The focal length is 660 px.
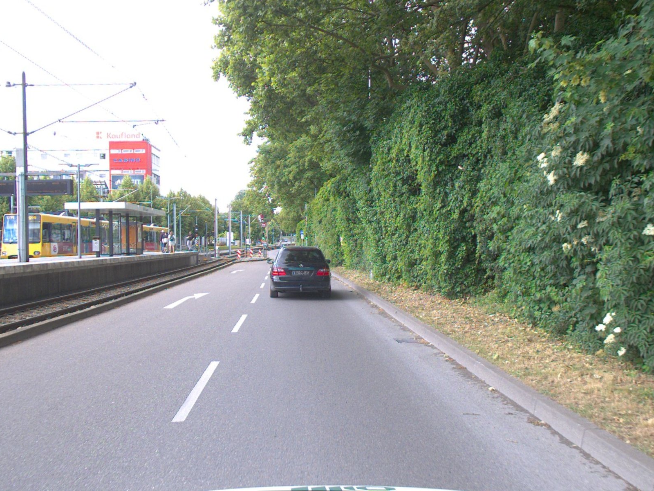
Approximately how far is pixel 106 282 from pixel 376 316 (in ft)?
59.4

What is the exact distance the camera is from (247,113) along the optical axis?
114 feet

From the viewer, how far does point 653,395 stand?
5930mm

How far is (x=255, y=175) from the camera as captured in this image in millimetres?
69634

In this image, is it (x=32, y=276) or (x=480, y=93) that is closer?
(x=480, y=93)

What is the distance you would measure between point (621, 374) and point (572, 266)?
1789 millimetres

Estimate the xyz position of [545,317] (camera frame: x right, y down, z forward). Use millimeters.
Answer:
(3045, 959, 9287)

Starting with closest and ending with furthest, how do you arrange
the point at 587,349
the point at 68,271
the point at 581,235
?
the point at 581,235 < the point at 587,349 < the point at 68,271

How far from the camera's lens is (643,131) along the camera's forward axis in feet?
21.1

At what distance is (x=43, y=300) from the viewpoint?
2010 centimetres

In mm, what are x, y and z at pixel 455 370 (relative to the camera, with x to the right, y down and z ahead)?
(1593, 1480, 8278)

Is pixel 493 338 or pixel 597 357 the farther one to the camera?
pixel 493 338

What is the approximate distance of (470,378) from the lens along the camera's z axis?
310 inches

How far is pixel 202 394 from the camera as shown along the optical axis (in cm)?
697

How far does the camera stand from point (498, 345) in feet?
30.0

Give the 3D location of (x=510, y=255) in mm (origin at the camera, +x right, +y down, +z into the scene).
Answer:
(2987, 164, 10821)

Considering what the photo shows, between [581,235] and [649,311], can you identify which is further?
[581,235]

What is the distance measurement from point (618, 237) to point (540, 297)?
3.14 m

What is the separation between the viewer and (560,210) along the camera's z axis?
7.74 m

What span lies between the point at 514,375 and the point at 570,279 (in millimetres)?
2041

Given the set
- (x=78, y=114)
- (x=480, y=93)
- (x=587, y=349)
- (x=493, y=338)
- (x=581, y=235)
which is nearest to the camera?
(x=581, y=235)

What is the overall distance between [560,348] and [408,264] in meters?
9.49

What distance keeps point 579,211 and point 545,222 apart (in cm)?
129
